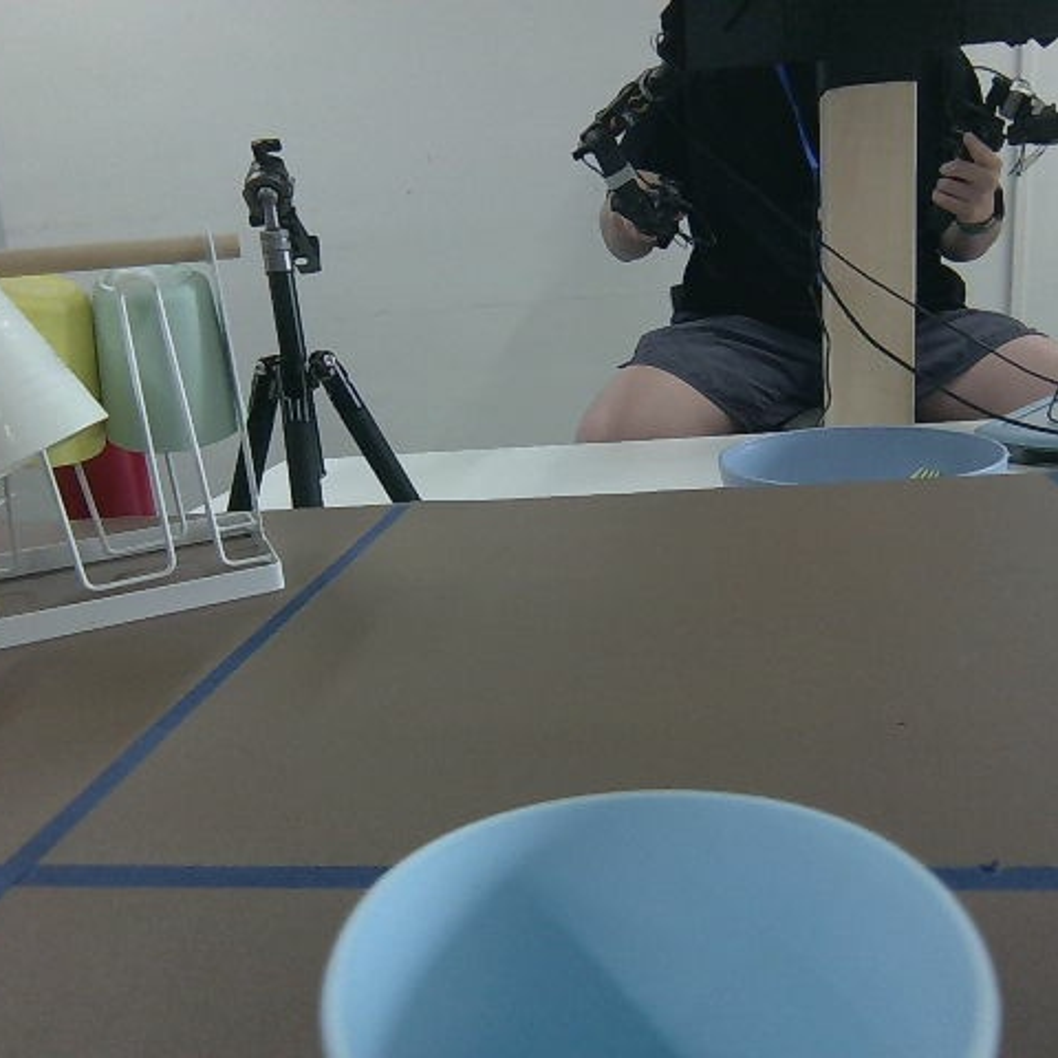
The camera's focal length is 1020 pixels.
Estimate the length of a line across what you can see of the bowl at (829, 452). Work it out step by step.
True span ≈ 19.7 cm
Edge pixels: (719, 462), (1003, 445)
Span in the image = sqrt((1003 - 719)^2 + (462 - 445)^2) = 285 px
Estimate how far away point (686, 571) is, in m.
0.492
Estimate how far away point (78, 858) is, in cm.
29.5
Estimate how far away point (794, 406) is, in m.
1.466
